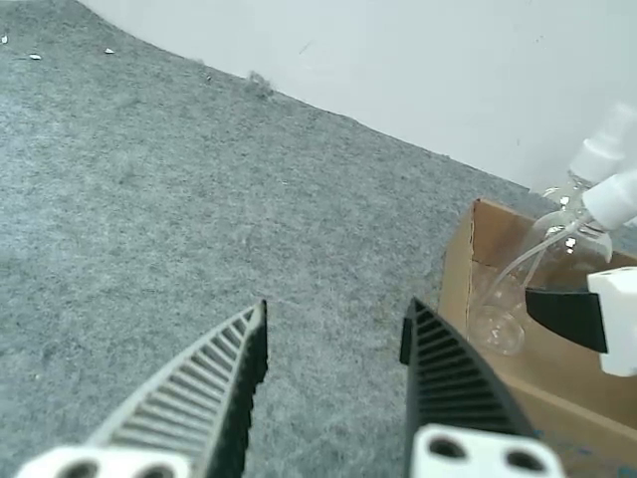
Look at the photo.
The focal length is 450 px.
Question: Give me the depth of the spot at pixel (92, 104).
Answer: around 0.427 m

Question: Estimate the camera's range to the spot at pixel (314, 194).
Answer: around 0.406 m

Question: How far from the camera would you say the spot at pixel (468, 150) is?
Answer: around 0.544 m

